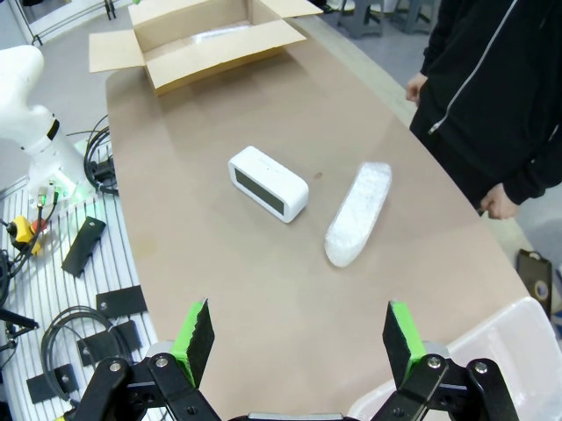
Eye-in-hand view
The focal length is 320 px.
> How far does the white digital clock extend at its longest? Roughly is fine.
14 cm
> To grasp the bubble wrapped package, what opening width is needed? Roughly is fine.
5 cm
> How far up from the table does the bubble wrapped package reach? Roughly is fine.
8 cm
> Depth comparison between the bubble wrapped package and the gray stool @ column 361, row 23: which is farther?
the gray stool
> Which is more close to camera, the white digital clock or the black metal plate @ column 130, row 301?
the white digital clock
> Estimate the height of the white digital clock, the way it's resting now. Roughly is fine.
7 cm
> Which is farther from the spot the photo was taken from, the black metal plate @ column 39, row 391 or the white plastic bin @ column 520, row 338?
the black metal plate
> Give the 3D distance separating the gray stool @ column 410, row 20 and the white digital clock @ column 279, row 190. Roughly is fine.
277 cm
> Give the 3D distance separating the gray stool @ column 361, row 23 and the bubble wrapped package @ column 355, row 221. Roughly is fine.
244 cm
